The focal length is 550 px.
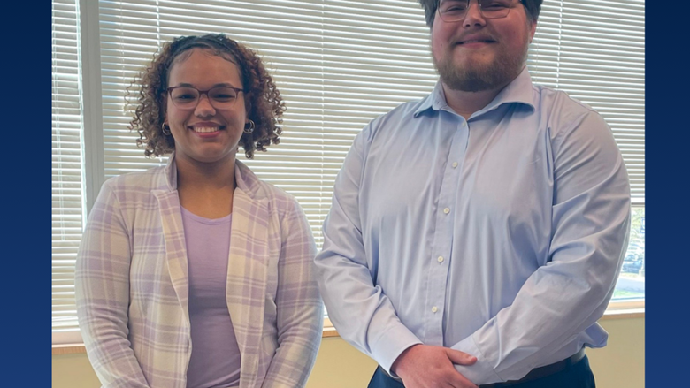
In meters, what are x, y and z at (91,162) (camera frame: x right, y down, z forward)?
(-1.15, -0.15, 2.50)

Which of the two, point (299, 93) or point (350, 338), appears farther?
point (299, 93)

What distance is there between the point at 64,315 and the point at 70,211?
0.48 meters

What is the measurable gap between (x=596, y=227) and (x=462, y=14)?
63cm

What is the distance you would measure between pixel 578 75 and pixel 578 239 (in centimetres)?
225

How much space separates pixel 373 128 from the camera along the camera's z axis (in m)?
1.64

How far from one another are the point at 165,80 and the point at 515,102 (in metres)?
0.97

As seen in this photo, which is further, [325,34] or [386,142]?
[325,34]

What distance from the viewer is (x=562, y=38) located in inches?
125

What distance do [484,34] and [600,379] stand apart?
249 centimetres

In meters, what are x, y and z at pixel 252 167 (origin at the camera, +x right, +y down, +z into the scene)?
(-0.46, -0.13, 2.70)

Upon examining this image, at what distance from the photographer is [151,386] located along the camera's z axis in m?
1.42

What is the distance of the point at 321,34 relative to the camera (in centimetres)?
276

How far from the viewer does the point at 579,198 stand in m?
1.28

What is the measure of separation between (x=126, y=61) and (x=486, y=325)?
2.03 metres

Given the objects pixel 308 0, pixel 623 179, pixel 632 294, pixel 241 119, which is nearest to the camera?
pixel 623 179

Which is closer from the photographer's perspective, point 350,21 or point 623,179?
point 623,179

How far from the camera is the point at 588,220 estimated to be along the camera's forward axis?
4.17 ft

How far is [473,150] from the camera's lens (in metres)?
1.44

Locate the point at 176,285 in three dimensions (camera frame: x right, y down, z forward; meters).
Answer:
(-0.43, 0.23, 1.40)

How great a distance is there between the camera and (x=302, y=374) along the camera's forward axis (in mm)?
1521

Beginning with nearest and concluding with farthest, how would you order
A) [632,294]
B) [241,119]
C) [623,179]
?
[623,179]
[241,119]
[632,294]

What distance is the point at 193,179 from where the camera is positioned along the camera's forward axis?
158cm
